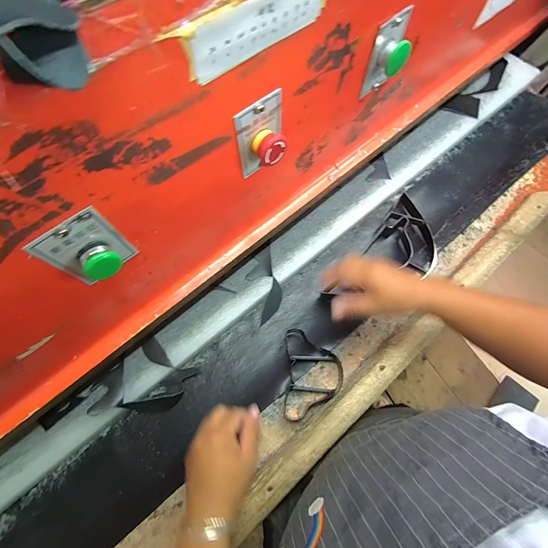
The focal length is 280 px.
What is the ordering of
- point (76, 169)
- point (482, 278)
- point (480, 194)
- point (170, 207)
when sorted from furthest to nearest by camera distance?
point (480, 194)
point (482, 278)
point (170, 207)
point (76, 169)

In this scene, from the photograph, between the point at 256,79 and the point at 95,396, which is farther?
the point at 95,396

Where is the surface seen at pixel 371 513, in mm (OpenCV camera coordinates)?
(70, 172, 204)

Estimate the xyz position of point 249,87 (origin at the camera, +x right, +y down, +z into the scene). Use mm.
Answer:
(-23, -175, 266)

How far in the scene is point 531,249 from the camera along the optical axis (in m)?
1.647

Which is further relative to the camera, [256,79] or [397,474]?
[256,79]

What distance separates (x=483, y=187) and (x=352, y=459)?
23.88 inches

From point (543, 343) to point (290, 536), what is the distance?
335mm

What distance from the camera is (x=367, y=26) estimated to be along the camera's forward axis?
1.029 feet

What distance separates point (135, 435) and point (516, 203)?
81.0 cm

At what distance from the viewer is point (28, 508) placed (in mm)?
406

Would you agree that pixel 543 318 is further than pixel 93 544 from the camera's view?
No

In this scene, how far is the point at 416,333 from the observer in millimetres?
449

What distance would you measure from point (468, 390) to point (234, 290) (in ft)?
4.229

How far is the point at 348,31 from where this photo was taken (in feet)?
0.971

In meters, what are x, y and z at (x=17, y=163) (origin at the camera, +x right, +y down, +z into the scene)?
(-0.164, -0.071, 0.182)

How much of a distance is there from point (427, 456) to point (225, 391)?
31.5cm

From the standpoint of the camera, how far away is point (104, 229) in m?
0.266

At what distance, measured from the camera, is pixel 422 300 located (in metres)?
0.347

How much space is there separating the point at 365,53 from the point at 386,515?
0.459 meters

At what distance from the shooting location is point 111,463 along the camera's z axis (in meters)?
0.425

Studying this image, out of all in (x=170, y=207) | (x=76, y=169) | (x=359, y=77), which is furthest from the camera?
(x=359, y=77)

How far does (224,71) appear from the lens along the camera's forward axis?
23.4 cm
